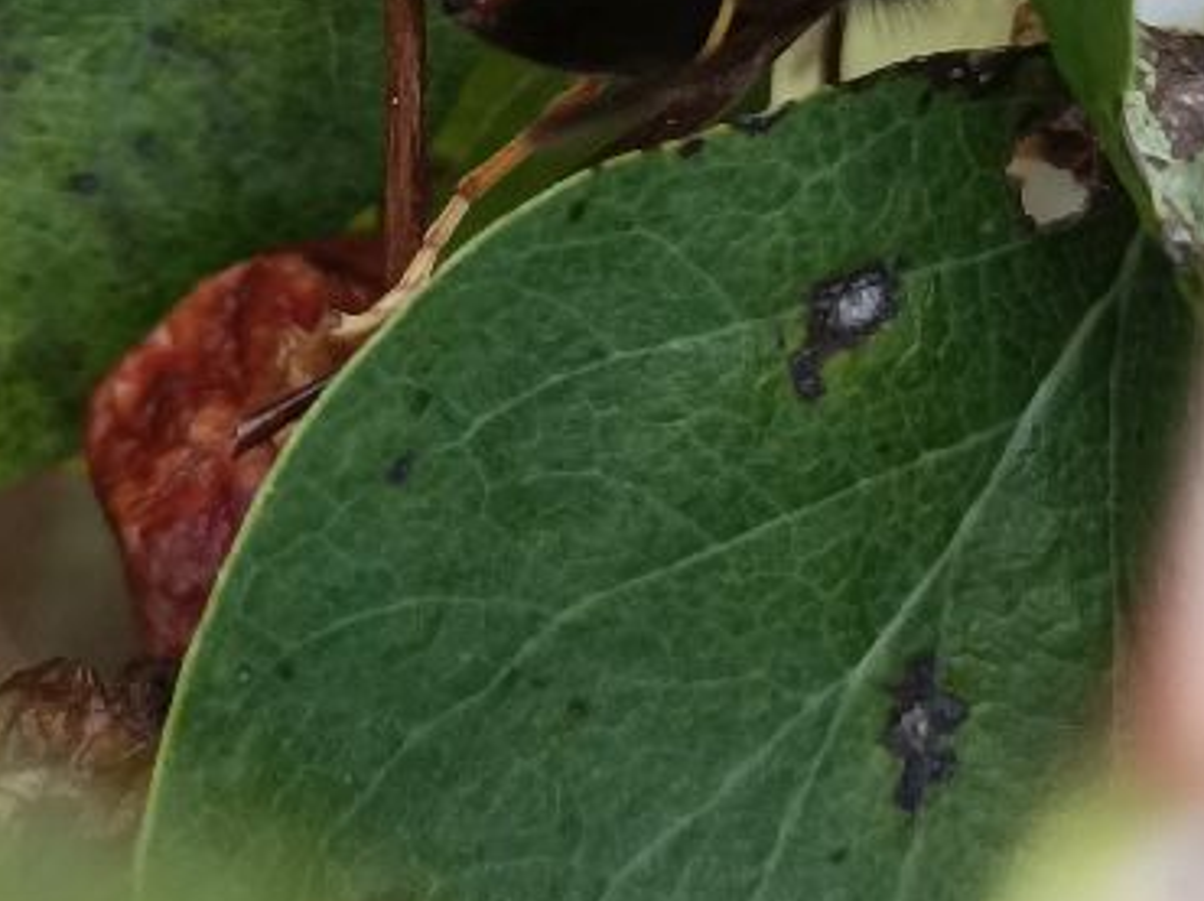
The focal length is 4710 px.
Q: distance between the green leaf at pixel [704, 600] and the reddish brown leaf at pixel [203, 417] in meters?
Approx. 0.020m
